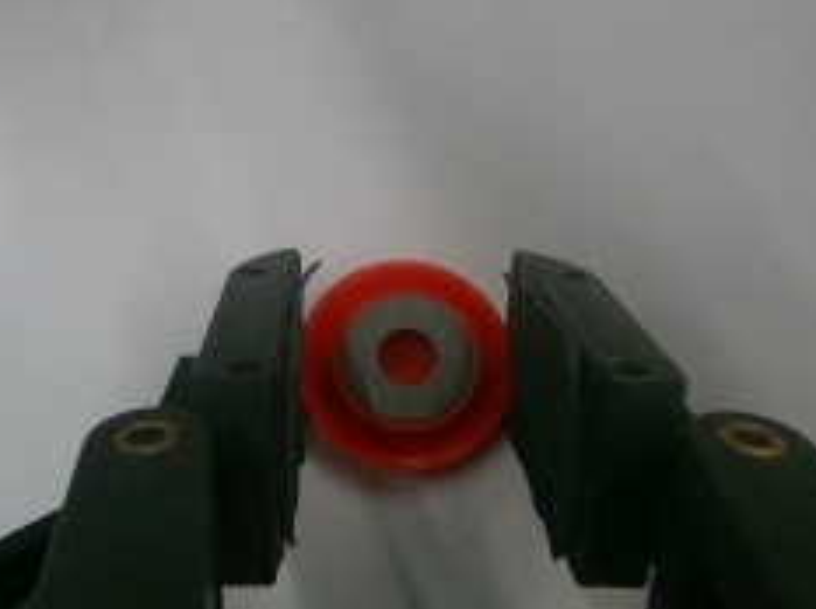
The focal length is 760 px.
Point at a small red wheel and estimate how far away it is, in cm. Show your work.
Location: (404, 383)
Edges: (406, 260), (406, 470)
Span in pixels = 470 - 260 = 210 px
Physical span ≈ 2.7 cm
Depth = focal length × physical span / span in pixels = 760 × 2.7 / 210 = 9.8 cm
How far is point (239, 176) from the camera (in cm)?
12.2
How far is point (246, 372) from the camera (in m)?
0.07
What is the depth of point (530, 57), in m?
0.13
